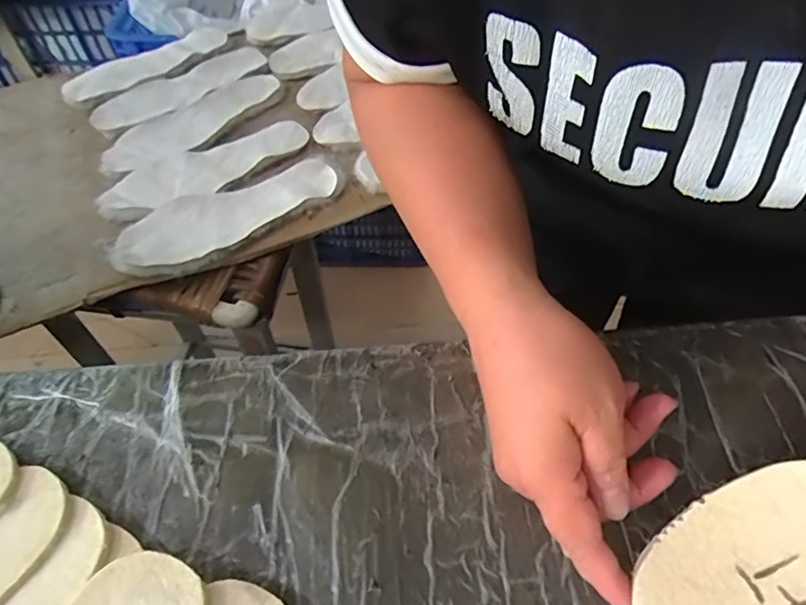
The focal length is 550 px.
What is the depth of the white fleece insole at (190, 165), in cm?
69.1
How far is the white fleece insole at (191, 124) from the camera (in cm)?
75.2
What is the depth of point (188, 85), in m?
0.798
